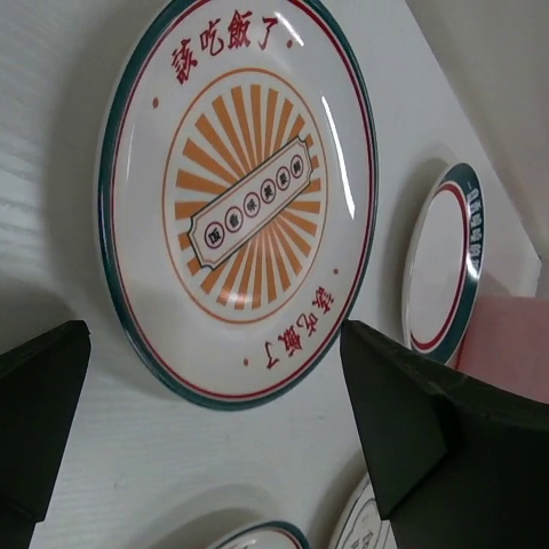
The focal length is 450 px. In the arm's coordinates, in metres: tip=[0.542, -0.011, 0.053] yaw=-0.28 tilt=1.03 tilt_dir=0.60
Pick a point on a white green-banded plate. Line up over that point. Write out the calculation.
White green-banded plate: pixel (360, 528)
Where the gripper would land: (151, 313)
Gap right in the image ≈ 0.202 m
Gap up in the image ≈ -0.215 m
Image right, in the arm's axes = (cos(yaw), sin(yaw)) = (cos(-0.28), sin(-0.28)) = (0.961, -0.276)
Image up, in the arm's axes = (-sin(yaw), cos(yaw)) = (0.276, 0.961)
Move = gap right × image right + gap up × image up = 0.202 × (0.961, -0.276) + (-0.215) × (0.276, 0.961) = (0.135, -0.262) m
New position = tip + move = (0.542, -0.011) + (0.135, -0.262) = (0.677, -0.273) m
Distance to move = √(0.135² + (-0.262)²) = 0.295 m
Lined up to begin with (within 0.02 m)? 0.295 ≥ 0.02, so no
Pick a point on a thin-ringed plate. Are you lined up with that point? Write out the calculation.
Thin-ringed plate: pixel (237, 191)
Where the gripper would land: (151, 313)
Gap right in the image ≈ 0.045 m
Gap up in the image ≈ 0.046 m
Image right, in the arm's axes = (cos(yaw), sin(yaw)) = (cos(-0.28), sin(-0.28)) = (0.961, -0.276)
Image up, in the arm's axes = (-sin(yaw), cos(yaw)) = (0.276, 0.961)
Move = gap right × image right + gap up × image up = 0.045 × (0.961, -0.276) + 0.046 × (0.276, 0.961) = (0.056, 0.032) m
New position = tip + move = (0.542, -0.011) + (0.056, 0.032) = (0.598, 0.021) m
Distance to move = √(0.056² + 0.032²) = 0.064 m
Lined up (within 0.02 m)? 0.064 ≥ 0.02, so no
